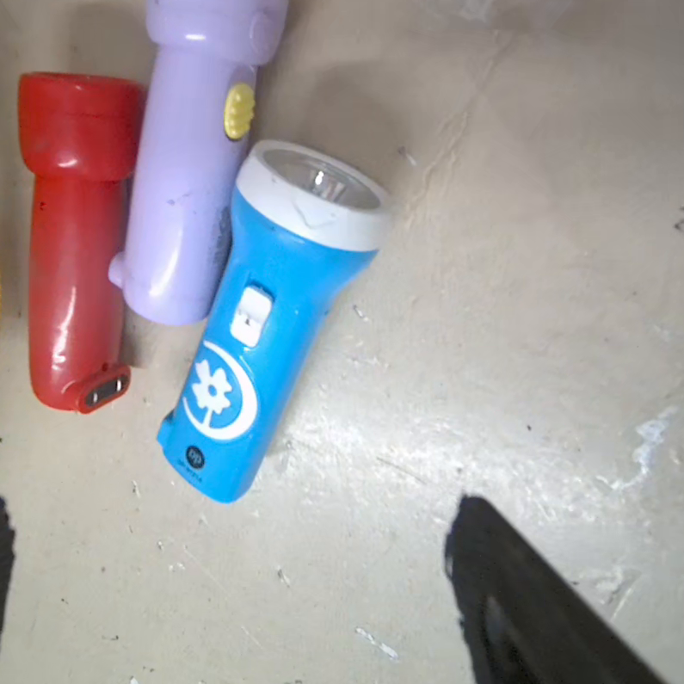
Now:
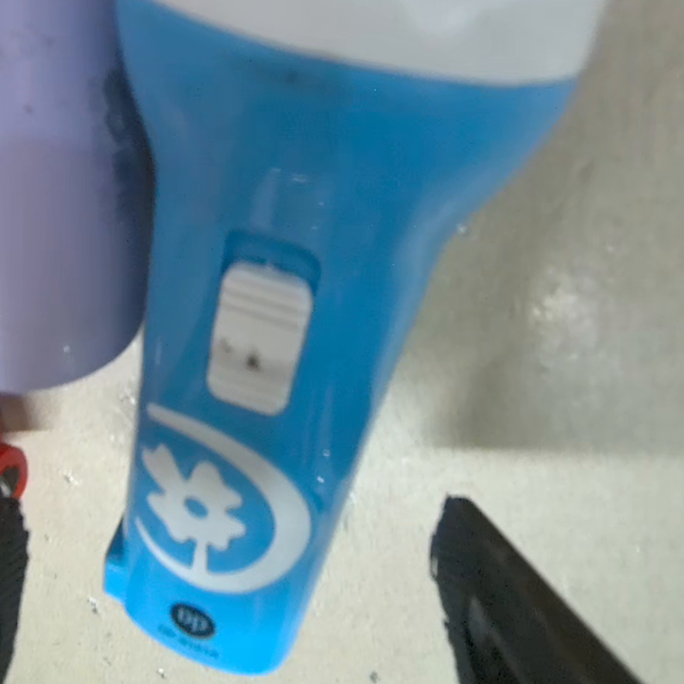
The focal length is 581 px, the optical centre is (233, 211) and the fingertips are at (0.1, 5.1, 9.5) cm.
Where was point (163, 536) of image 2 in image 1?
[194, 405]
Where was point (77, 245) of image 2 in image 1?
[196, 267]
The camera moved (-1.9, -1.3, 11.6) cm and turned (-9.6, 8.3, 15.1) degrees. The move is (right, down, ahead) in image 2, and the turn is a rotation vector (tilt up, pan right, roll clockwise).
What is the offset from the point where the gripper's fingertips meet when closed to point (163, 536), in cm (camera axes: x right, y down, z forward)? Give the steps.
Match in image 1: (194, 405)
Lens distortion: small
Without the rotation = (194, 405) rotated by (9.6, -8.3, -15.1) degrees = (151, 319)
Parallax in y = 319 - 536 = -217 px
Pixels from centre = 319 - 211 = 108 px
Depth = (focal length * move down - pixels from centre * move ahead) / parallax = (581 * (-1.3) - 108 * 11.6) / (-217) = (-755.3 - 1252.8) / (-217) = -2008.1 / (-217) = 9.3 cm
Right of the camera: about -1.1 cm
Down from the camera: about 4.8 cm
From the fingertips = (right, down, depth) - fingertips = (-1.1, 4.8, 9.3) - (0.1, 5.1, 9.5) = (-1.2, -0.3, -0.2) cm
Would the fingertips close on that exact spot? yes
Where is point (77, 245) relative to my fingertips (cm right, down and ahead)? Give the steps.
Match in image 1: (196, 267)
Lens distortion: small, but non-square pixels can throw off triangulation
Depth by eye: about 7.7 cm
Right of the camera = (x - centre x) * depth / focal length = (77 - 233) * 7.7 / 581 = -2.1 cm
Down from the camera = (y - centre y) * depth / focal length = (245 - 211) * 7.7 / 581 = 0.5 cm
From the fingertips = (right, down, depth) - fingertips = (-2.1, 0.5, 7.7) - (0.1, 5.1, 9.5) = (-2.2, -4.6, -1.8) cm
Would the fingertips close on that exact spot? no
